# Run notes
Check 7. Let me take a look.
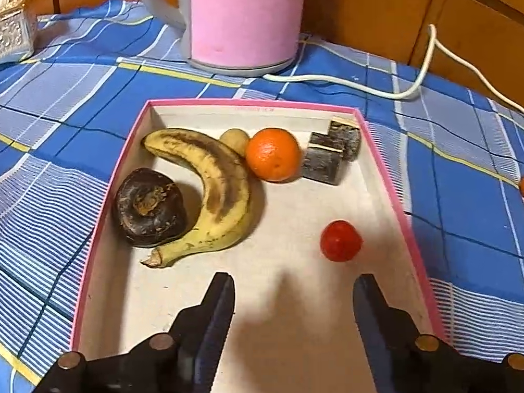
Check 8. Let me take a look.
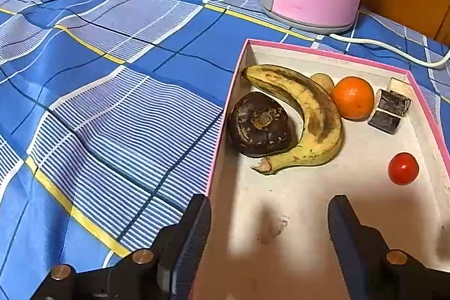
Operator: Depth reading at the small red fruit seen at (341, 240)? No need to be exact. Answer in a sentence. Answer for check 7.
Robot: The depth is 0.19 m.
